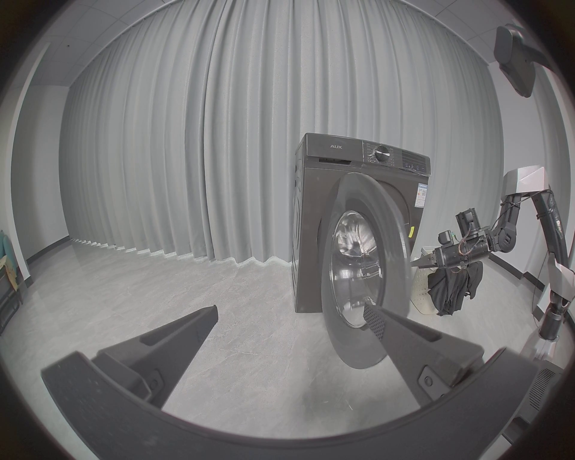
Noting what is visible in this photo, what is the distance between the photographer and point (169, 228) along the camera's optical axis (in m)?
1.196

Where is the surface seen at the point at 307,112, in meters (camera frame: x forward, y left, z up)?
(0.904, -0.139, 0.800)

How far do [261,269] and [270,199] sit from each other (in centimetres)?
53.5

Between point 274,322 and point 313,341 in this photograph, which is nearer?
point 313,341

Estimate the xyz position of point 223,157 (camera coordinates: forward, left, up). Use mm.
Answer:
(1003, 455, 516)

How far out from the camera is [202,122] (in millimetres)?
875

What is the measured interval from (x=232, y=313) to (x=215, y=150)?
3.486 ft

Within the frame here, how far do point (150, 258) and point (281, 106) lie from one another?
5.635ft

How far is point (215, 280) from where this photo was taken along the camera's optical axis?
1.014m

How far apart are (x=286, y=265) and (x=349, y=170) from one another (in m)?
0.900

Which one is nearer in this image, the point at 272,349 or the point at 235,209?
the point at 272,349

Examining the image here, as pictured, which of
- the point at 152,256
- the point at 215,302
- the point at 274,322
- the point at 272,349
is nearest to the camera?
the point at 272,349

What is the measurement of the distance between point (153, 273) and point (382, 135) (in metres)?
2.094

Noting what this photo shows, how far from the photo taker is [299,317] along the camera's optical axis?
0.757m

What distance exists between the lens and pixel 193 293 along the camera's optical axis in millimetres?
870

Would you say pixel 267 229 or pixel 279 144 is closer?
pixel 279 144

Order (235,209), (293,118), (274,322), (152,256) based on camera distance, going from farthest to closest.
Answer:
(152,256)
(235,209)
(293,118)
(274,322)

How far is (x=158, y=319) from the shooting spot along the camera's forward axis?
626 mm

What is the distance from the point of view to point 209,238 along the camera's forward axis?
45.69 inches

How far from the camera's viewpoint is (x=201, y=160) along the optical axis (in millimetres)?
962

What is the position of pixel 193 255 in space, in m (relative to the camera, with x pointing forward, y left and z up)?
(1.207, 0.799, -0.221)

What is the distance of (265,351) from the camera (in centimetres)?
56.9

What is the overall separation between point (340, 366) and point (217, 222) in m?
1.168
